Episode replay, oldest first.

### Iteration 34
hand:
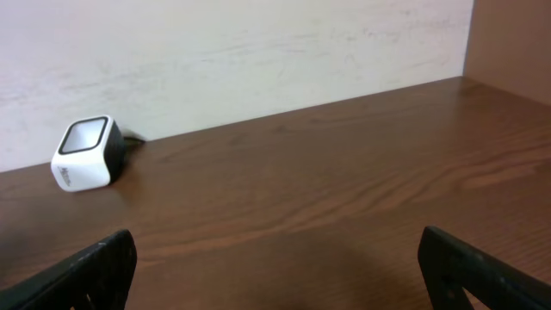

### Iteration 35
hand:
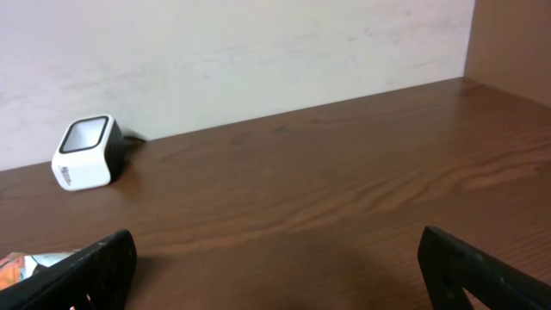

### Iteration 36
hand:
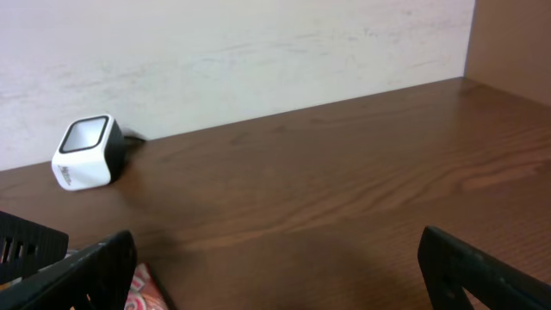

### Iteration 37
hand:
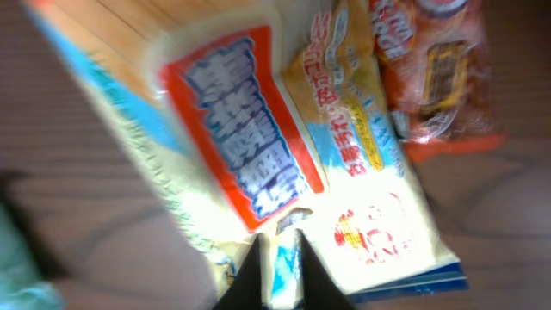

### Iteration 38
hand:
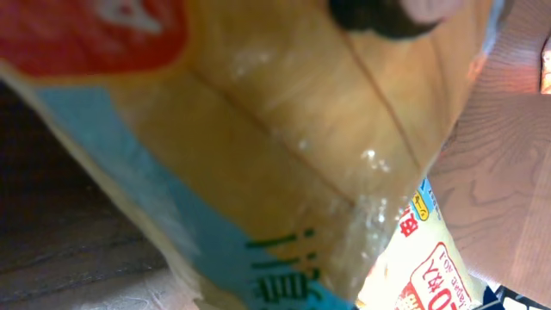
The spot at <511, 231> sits 46.5 cm from the camera.
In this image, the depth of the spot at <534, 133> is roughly 40.5 cm.
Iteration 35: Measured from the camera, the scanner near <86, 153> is 44.6 cm away.
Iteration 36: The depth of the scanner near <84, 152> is 44.7 cm.
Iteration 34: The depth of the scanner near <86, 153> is 44.7 cm.
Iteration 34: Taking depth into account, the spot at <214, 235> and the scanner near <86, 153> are 27.5 cm apart.
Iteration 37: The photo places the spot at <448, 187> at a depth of 16.7 cm.
